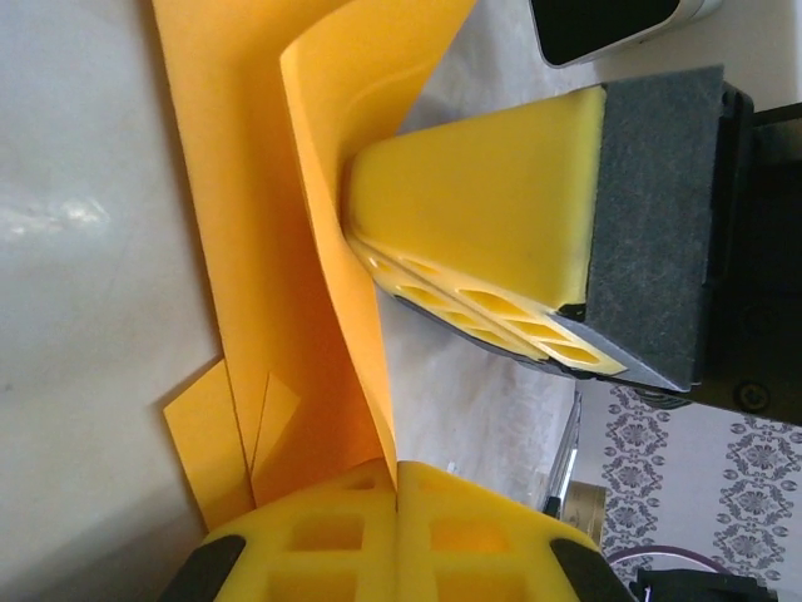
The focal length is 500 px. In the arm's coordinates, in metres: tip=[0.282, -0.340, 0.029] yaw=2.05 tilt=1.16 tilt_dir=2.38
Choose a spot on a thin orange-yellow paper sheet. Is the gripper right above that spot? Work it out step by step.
Thin orange-yellow paper sheet: pixel (310, 425)
Where the gripper would land: (352, 474)
Gap right in the picture ≈ -0.010 m
Gap up in the picture ≈ 0.013 m
Picture right, in the arm's axes = (cos(yaw), sin(yaw)) = (cos(2.05), sin(2.05)) = (-0.461, 0.887)
Picture up, in the arm's axes = (-sin(yaw), cos(yaw)) = (-0.887, -0.461)
Move = gap right × picture right + gap up × picture up = -0.010 × (-0.461, 0.887) + 0.013 × (-0.887, -0.461) = (-0.007, -0.015) m
Target = tip + move = (0.282, -0.340) + (-0.007, -0.015) = (0.275, -0.355) m
Distance to move = √((-0.007)² + (-0.015)²) = 0.017 m
Lined up (within 0.02 m)? 0.017 < 0.02, so yes
